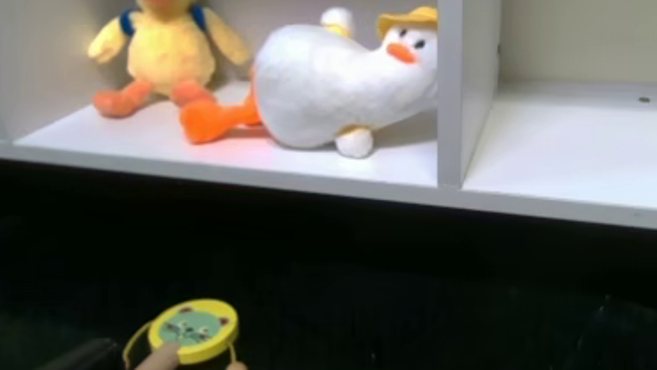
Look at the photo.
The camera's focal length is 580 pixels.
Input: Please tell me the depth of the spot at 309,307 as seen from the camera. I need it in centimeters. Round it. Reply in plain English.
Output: The spot at 309,307 has a depth from the camera of 38 cm.
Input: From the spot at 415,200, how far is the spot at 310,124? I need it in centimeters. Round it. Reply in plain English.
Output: A string stretched from the spot at 415,200 to the spot at 310,124 would measure 8 cm.
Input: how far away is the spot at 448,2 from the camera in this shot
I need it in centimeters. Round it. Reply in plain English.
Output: The spot at 448,2 sits 28 cm from the camera.
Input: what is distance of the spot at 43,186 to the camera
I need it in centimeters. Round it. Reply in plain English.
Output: From the lens, the spot at 43,186 is about 57 cm away.
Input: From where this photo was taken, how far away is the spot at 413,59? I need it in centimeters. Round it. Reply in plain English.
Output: The estimated depth of the spot at 413,59 from the camera is 33 cm.
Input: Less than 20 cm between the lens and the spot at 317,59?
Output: nope
